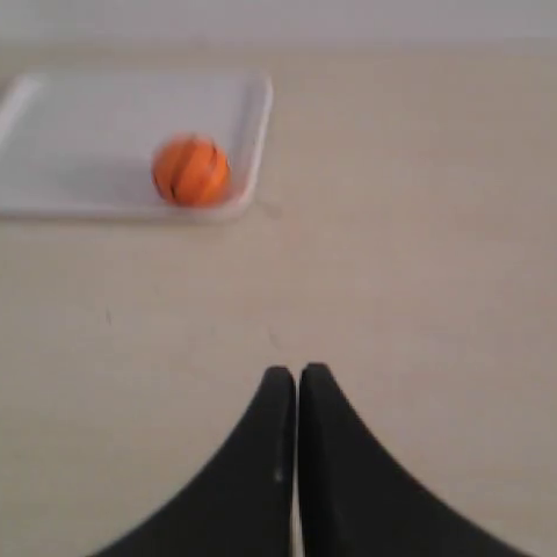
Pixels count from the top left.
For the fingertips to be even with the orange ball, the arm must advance 32.6 centimeters.
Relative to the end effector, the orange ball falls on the left.
